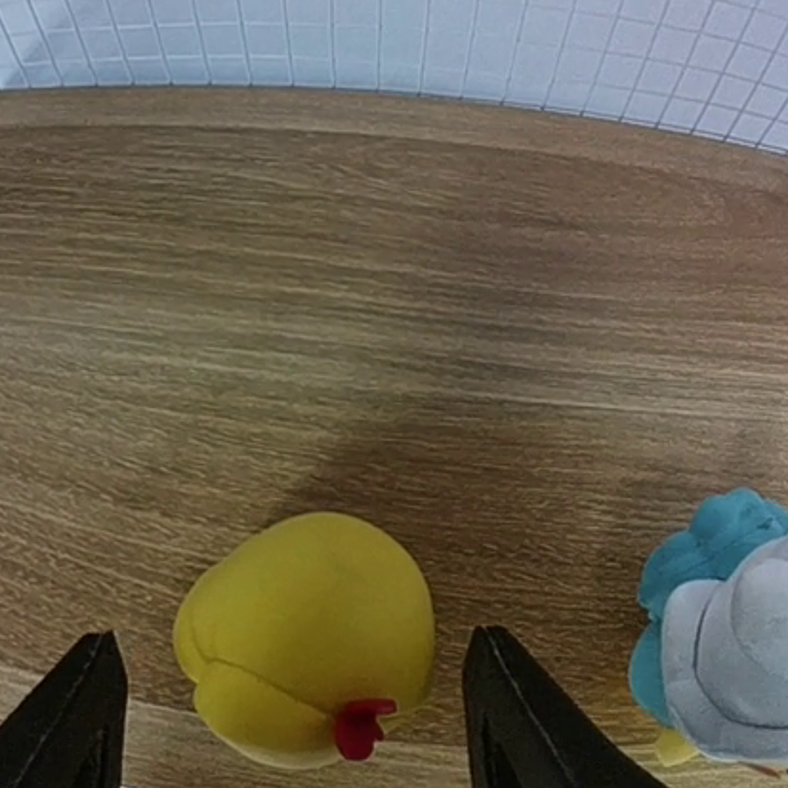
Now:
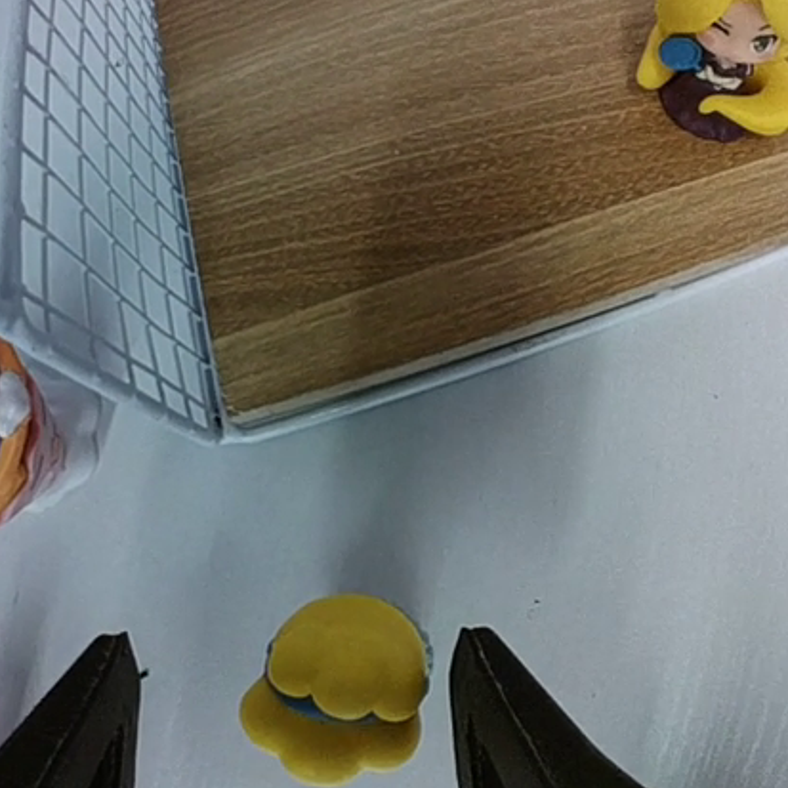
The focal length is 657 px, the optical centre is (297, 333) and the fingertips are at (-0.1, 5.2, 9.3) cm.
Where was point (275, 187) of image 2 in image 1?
out of view
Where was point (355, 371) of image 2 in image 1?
out of view
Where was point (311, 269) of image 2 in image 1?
out of view
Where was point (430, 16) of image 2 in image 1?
[106, 364]
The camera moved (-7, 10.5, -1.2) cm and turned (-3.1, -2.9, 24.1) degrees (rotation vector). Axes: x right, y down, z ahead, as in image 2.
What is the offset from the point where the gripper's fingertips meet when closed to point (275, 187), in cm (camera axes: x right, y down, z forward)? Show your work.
Match in image 1: out of view, so can't triangulate
Estimated depth ≈ 16.1 cm
Right of the camera = (x − centre x) × depth ÷ focal length = (275 − 297) × 16.1 ÷ 657 = -0.5 cm
Down from the camera = (y − centre y) × depth ÷ focal length = (187 − 333) × 16.1 ÷ 657 = -3.6 cm
Offset = (right, down, depth) − fingertips = (-0.5, -3.6, 16.1) − (-0.1, 5.2, 9.3) = (-0.4, -8.8, 6.8) cm
Between the fingers? no
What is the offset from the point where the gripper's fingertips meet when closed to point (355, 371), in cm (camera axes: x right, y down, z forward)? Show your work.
Match in image 1: out of view, so can't triangulate
Estimated depth ≈ 14.0 cm
Right of the camera = (x − centre x) × depth ÷ focal length = (355 − 297) × 14.0 ÷ 657 = 1.2 cm
Down from the camera = (y − centre y) × depth ÷ focal length = (371 − 333) × 14.0 ÷ 657 = 0.8 cm
Offset = (right, down, depth) − fingertips = (1.2, 0.8, 14.0) − (-0.1, 5.2, 9.3) = (1.3, -4.4, 4.7) cm
Between the fingers? no
